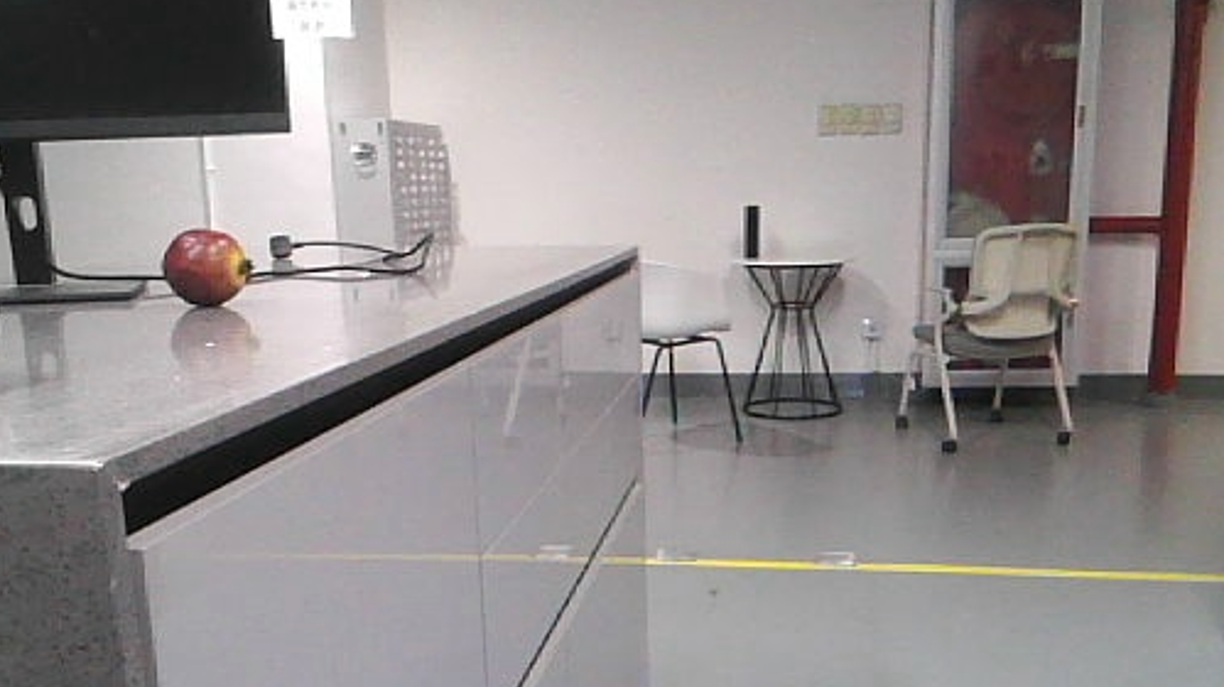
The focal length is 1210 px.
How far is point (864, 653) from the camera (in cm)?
279.1
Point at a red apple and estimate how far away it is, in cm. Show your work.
Position in the image: (204, 266)
Edge pixels: (177, 295), (232, 239)
Size in the image = √((232 − 177)² + (295 − 239)²) = 78 px
Real size ≈ 7.7 cm
Depth = focal length × real size / size in the image = 1210 × 7.7 / 78 = 119.4 cm
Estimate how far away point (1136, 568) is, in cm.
336.0
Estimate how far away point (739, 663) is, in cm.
275.2
